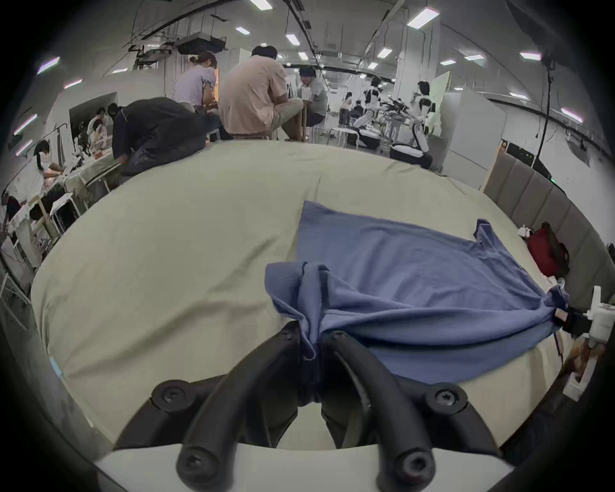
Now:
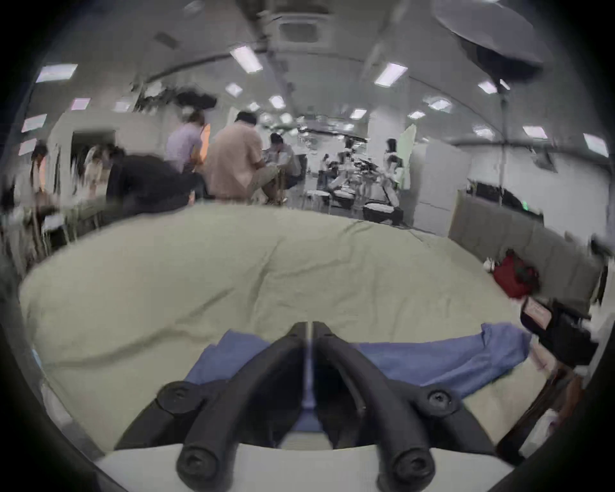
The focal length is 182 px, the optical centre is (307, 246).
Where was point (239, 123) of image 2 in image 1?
[256, 56]
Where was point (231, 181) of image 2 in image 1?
[250, 119]
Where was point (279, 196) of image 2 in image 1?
[302, 133]
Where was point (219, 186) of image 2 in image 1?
[237, 126]
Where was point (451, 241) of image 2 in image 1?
[489, 199]
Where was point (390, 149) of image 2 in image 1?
[422, 92]
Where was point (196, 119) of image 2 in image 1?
[205, 60]
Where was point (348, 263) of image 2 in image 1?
[398, 209]
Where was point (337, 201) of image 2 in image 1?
[362, 140]
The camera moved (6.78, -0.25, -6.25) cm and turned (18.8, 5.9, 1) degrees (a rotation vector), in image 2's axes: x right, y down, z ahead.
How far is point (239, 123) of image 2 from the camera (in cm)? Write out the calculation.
Match in image 1: (256, 56)
Lens distortion: too large to triangulate
Estimated depth ≈ 115.5 cm
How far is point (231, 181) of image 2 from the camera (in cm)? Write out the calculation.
Match in image 1: (250, 119)
Lens distortion: too large to triangulate
Estimated depth ≈ 122.4 cm
